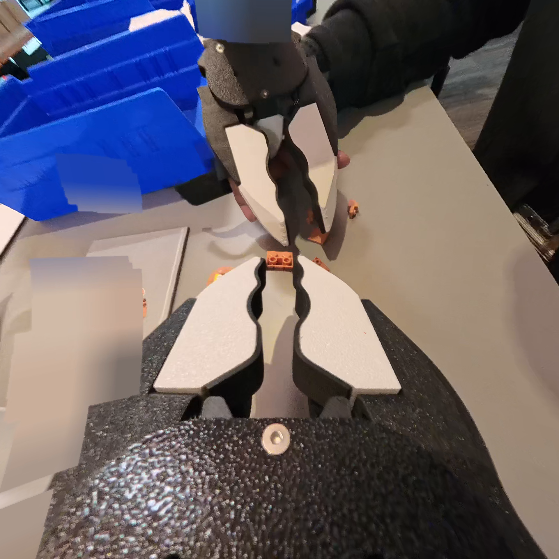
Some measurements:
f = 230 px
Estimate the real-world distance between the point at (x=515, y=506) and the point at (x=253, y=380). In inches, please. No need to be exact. 6 in
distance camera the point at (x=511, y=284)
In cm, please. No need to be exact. 17 cm
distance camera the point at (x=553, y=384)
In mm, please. 140 mm
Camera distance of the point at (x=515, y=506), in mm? 121 mm
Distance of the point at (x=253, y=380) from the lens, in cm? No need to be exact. 7 cm
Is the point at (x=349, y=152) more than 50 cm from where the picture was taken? No
